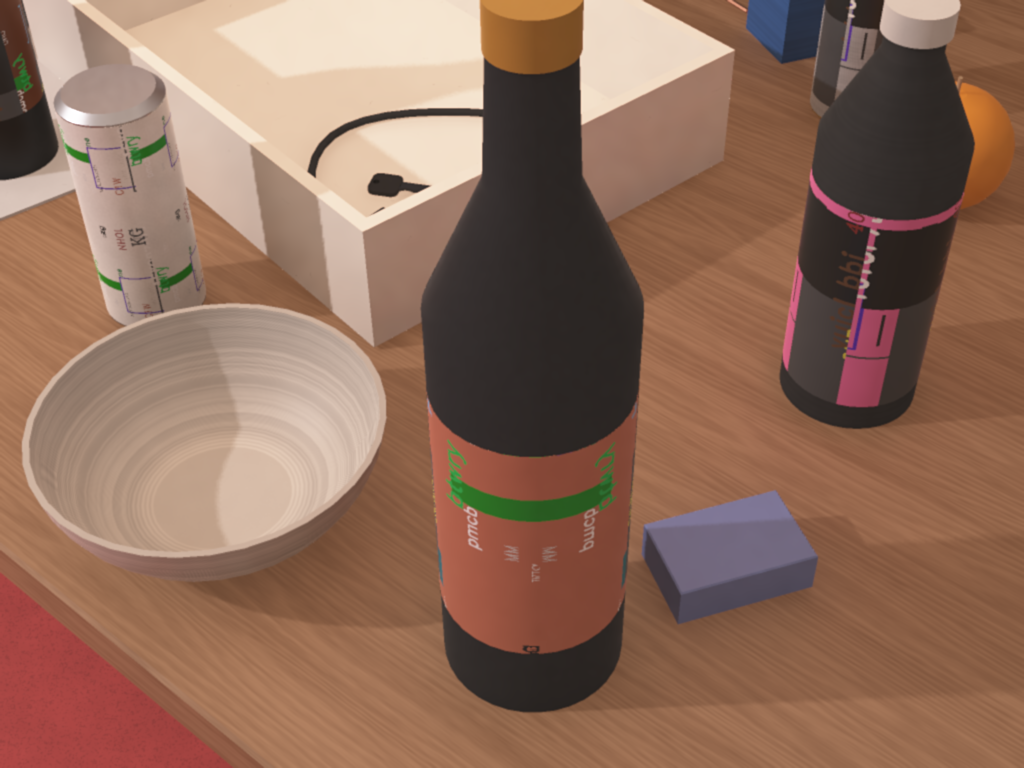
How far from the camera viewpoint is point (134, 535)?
657 millimetres

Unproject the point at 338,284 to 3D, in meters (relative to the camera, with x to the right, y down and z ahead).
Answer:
(-0.090, -0.052, 0.755)

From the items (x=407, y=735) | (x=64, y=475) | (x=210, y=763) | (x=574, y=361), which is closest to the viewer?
(x=574, y=361)

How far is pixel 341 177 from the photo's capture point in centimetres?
86.3

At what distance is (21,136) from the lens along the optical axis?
85.7cm

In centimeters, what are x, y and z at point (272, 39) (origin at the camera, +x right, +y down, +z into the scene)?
(-16.2, -23.3, 98.1)

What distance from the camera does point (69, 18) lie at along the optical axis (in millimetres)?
888

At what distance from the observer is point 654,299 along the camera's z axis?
2.575 feet

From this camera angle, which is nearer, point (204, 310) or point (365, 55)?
point (204, 310)

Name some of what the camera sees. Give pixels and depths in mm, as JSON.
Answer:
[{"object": "block", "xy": [728, 556], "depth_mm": 625}, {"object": "bottle", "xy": [532, 386], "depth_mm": 469}]

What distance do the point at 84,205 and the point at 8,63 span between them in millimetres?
161

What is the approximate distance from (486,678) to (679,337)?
0.810 ft

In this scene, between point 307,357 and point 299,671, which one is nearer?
point 299,671

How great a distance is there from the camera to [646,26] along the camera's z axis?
0.863 metres

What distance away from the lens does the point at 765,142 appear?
894 millimetres

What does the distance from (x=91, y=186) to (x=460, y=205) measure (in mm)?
182

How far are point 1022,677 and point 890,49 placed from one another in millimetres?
266

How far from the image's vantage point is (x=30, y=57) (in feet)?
2.767
